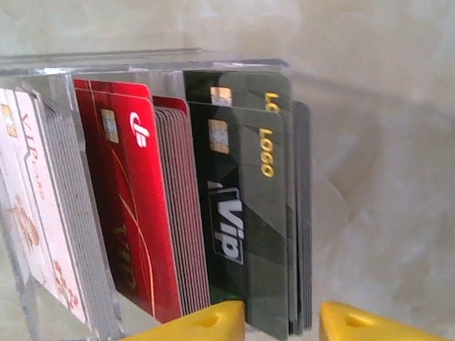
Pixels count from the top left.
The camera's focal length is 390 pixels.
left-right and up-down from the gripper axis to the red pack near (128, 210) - left 0.05 m, then up 0.00 m
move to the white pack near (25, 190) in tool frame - left 0.09 m, then up 0.01 m, then forward 0.05 m
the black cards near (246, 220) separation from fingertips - 0.04 m
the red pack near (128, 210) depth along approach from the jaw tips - 0.05 m
